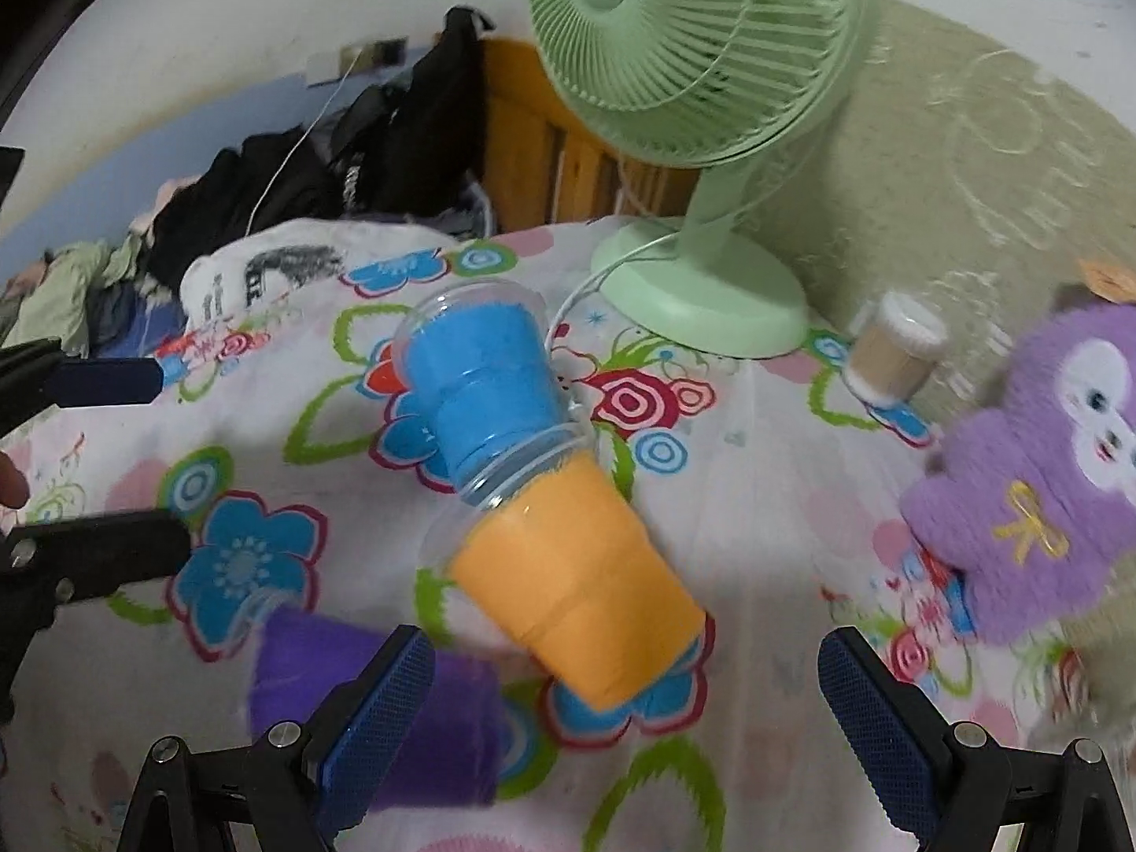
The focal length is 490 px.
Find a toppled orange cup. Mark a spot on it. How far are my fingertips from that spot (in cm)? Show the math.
Where the fingertips would meet: at (629, 629), depth ~ 12.9 cm
Toppled orange cup: at (557, 559), depth ~ 14.0 cm
Forward = object depth - fingertip depth = 14.0 - 12.9 = 1.1 cm
Right of the fingertips ~ -2.1 cm
Down from the fingertips ~ -1.8 cm
Distance = sqrt(forward**2 + right**2 + down**2) = sqrt(1.1**2 + (-2.1)**2 + (-1.8)**2) = 3.0 cm
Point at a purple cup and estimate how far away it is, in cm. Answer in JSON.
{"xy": [452, 747], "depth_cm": 11.7}
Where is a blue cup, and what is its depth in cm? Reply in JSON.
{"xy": [470, 353], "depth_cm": 18.3}
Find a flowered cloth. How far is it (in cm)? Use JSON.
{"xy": [706, 829], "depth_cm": 15.5}
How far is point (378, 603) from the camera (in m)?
0.180
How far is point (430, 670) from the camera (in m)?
0.106
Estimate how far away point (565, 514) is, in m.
0.144
